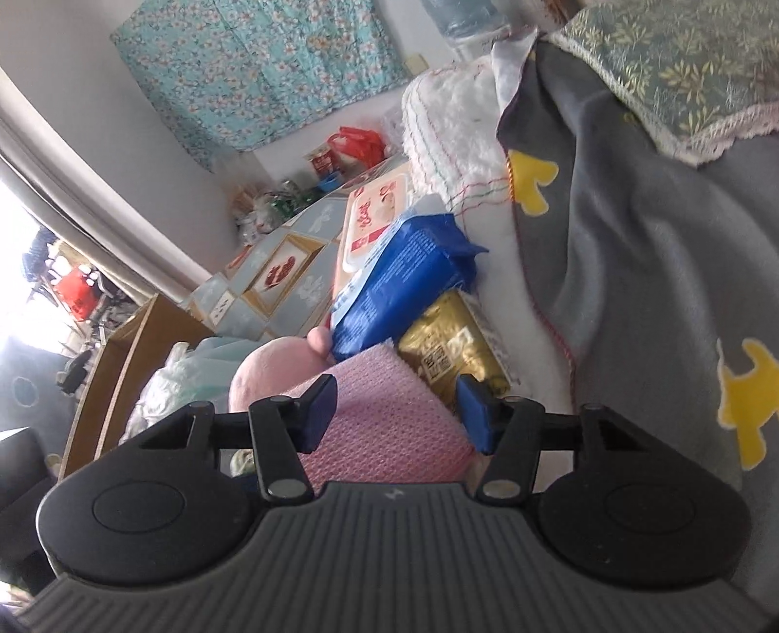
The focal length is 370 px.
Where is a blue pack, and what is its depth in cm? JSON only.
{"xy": [423, 255], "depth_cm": 21.1}
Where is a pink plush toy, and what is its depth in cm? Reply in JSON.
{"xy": [285, 361], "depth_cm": 24.7}
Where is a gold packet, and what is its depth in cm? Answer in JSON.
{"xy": [450, 341], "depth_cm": 18.9}
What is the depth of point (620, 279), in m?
0.176
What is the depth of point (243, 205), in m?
1.930
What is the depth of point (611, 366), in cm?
16.0
